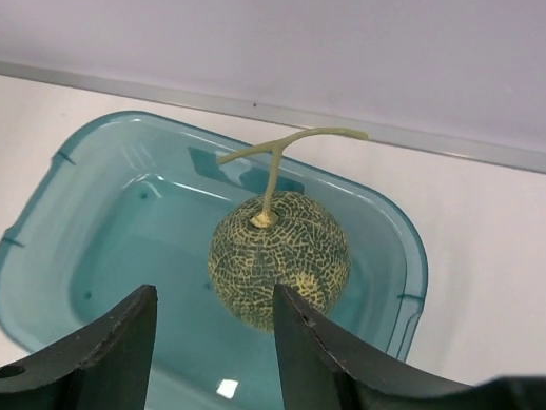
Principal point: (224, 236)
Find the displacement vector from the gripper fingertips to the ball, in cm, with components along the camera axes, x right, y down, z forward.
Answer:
(4.2, -0.4, 13.7)
